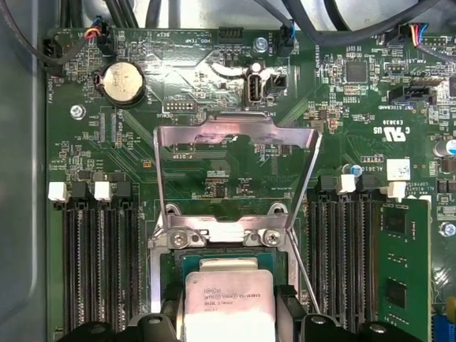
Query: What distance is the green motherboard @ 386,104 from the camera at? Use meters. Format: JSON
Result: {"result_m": 0.167}
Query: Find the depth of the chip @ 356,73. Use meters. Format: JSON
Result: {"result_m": 0.167}
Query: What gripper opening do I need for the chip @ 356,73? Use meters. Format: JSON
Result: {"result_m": 0.011}
